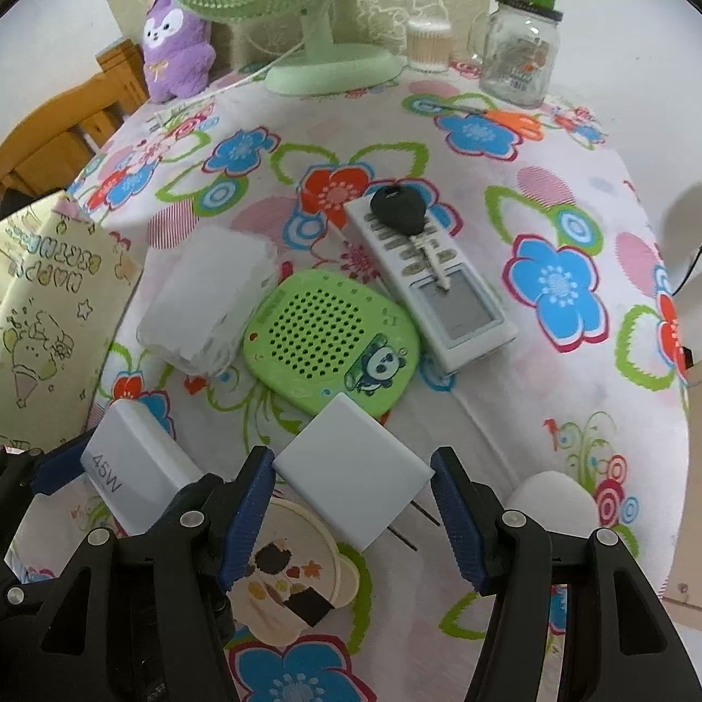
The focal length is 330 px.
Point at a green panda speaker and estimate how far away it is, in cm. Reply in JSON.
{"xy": [329, 341], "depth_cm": 17.0}
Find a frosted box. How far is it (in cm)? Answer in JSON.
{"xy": [210, 297], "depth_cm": 16.2}
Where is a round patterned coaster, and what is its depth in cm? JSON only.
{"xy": [291, 584], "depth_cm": 13.4}
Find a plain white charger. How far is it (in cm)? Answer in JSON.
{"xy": [350, 465], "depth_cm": 10.9}
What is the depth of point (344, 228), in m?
0.20
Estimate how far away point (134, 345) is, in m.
0.19
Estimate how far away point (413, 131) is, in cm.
23.6
